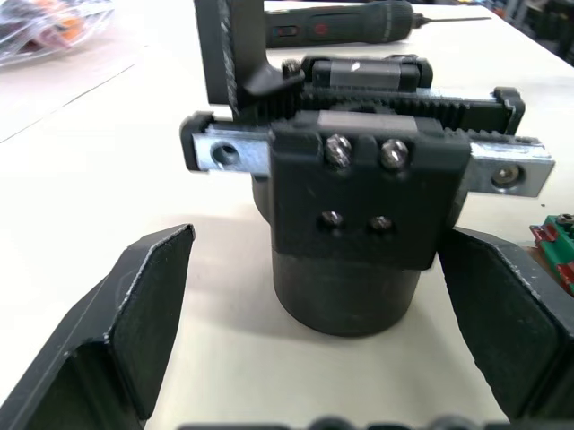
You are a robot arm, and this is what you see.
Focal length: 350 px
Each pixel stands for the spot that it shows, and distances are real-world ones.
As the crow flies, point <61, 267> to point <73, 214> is 4 cm.
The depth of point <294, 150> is 7 cm.
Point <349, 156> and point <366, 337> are 7 cm apart.
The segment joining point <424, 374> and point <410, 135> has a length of 7 cm.
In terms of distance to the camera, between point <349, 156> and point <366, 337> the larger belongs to point <366, 337>.
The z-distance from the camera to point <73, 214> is 16 cm.
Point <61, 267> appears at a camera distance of 13 cm.
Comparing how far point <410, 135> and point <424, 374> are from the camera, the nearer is point <410, 135>.
